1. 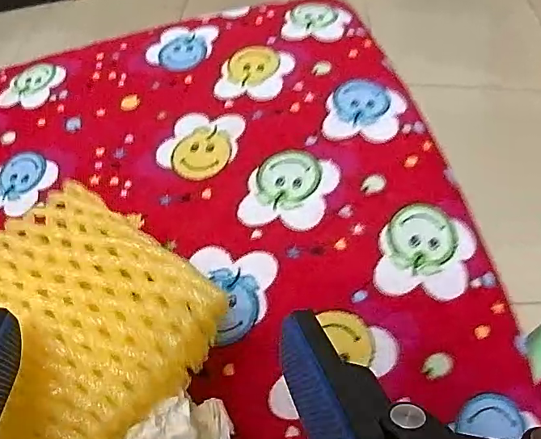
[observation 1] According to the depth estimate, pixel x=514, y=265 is 78 centimetres from the camera.
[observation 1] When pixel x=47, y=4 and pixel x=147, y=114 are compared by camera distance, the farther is pixel x=47, y=4.
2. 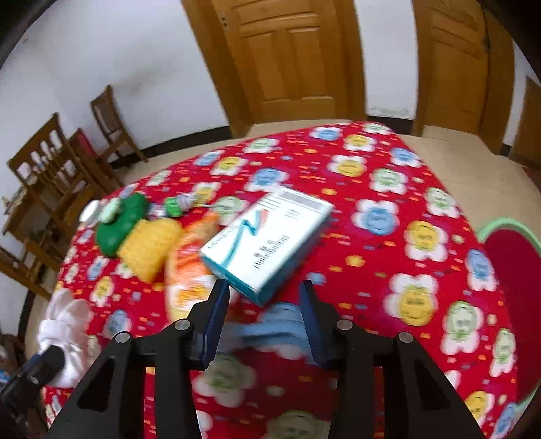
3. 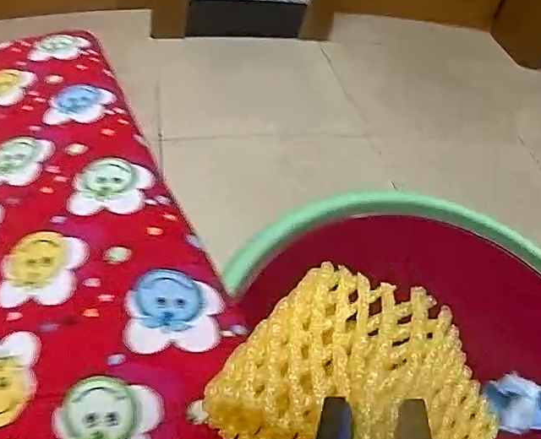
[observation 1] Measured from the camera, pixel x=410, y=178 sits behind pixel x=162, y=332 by 7 centimetres.
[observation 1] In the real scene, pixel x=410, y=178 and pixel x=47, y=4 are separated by 161 centimetres, point to point.
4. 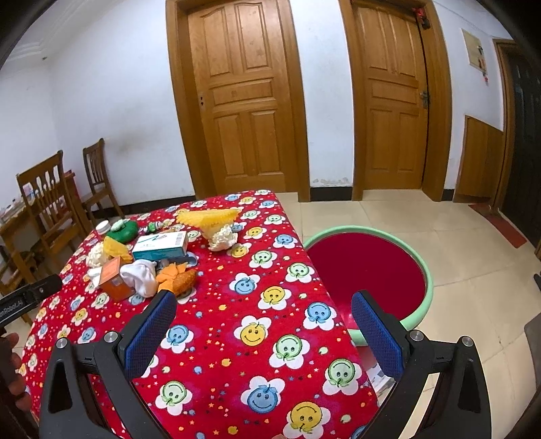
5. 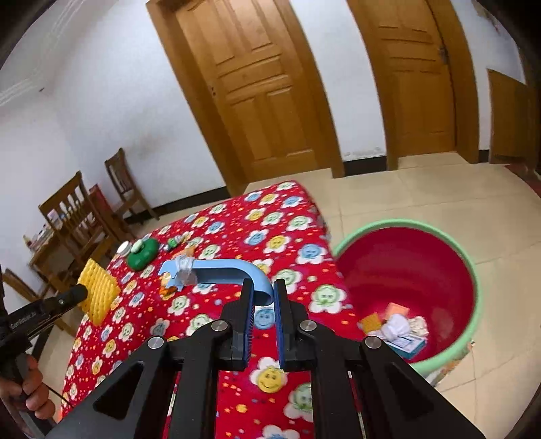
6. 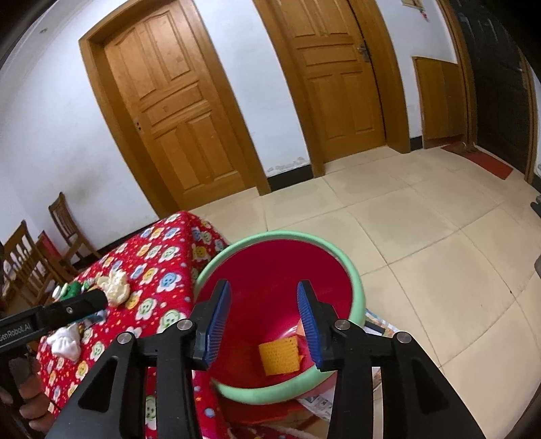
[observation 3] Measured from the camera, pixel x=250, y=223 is 101 centimetres away.
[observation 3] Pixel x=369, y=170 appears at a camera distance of 117 centimetres.
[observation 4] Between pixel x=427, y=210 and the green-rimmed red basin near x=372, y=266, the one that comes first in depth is the green-rimmed red basin near x=372, y=266.
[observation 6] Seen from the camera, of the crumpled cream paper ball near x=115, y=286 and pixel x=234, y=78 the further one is pixel x=234, y=78.
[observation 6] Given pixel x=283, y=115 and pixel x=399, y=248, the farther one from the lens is pixel x=283, y=115.
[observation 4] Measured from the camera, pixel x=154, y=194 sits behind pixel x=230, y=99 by 34 centimetres.
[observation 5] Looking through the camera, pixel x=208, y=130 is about 145 centimetres away.
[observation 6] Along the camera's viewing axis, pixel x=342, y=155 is 169 centimetres out.
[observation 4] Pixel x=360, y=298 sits 10 centimetres from the camera.
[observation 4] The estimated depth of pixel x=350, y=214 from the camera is 145 centimetres.
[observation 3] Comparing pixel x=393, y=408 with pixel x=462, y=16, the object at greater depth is pixel x=462, y=16.
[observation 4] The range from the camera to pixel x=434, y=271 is 87 centimetres.
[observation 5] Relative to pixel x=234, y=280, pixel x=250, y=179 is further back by 178 centimetres.
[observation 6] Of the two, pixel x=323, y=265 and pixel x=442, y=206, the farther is pixel x=442, y=206.
